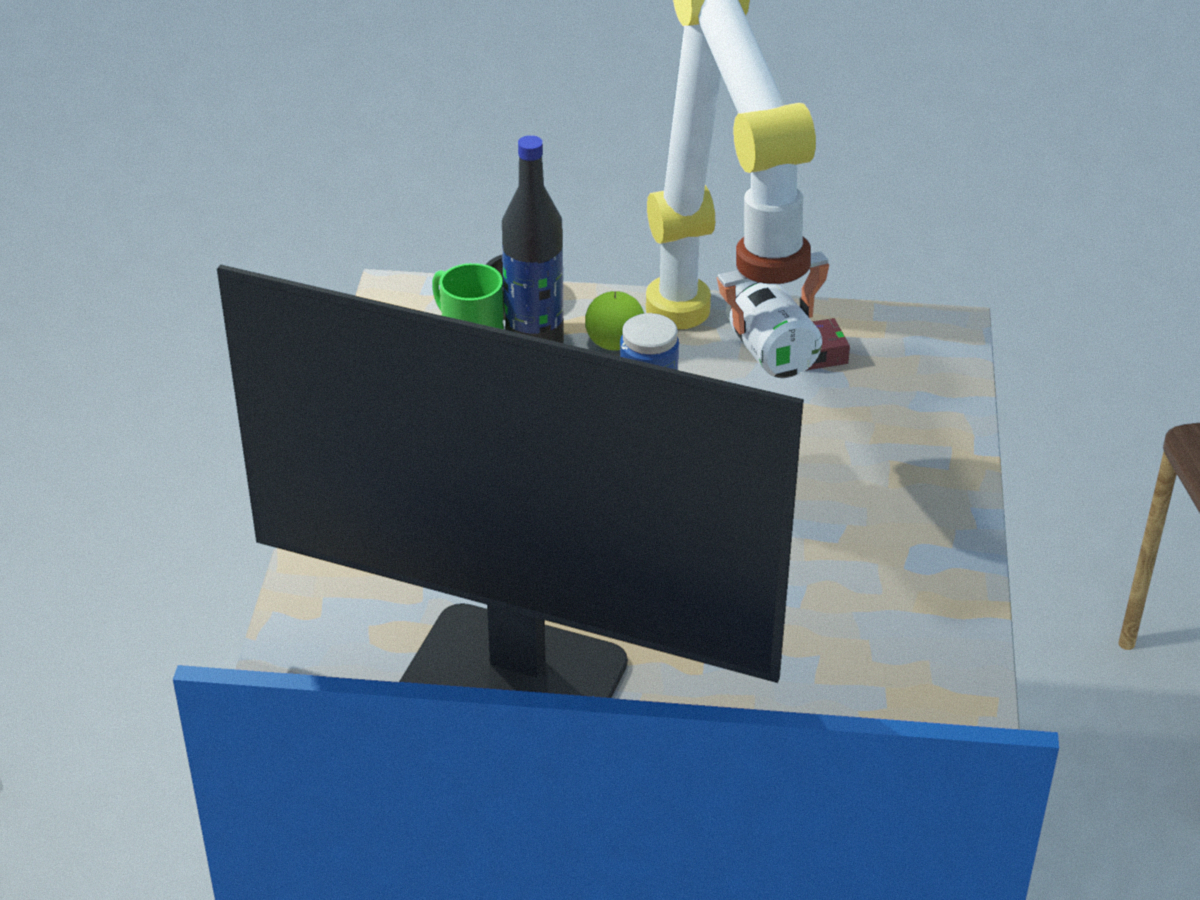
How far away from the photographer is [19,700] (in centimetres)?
338.1

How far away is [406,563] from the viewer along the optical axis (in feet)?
7.11

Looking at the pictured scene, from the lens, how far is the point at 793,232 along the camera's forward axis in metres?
2.28

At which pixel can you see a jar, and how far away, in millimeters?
(776, 329), 2317 millimeters

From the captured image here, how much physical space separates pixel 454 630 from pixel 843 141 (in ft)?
8.75

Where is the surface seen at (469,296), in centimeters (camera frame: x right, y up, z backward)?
(-16.9, 19.9, -267.7)

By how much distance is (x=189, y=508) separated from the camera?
3.74 m

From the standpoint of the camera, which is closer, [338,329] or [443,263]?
[338,329]

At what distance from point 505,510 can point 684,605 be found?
20.2cm

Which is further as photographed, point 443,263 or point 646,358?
point 443,263

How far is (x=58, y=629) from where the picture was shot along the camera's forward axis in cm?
350.4

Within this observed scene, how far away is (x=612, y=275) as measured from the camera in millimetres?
4286

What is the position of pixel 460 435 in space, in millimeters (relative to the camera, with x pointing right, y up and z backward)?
(-136, 14, -2020)

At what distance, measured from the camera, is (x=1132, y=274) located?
429.4 cm

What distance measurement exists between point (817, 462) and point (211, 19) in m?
3.06

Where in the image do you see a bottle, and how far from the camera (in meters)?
(533, 252), 2.552 meters

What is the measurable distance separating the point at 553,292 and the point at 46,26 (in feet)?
9.56

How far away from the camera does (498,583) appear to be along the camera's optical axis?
7.001ft

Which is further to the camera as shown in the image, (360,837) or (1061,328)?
(1061,328)
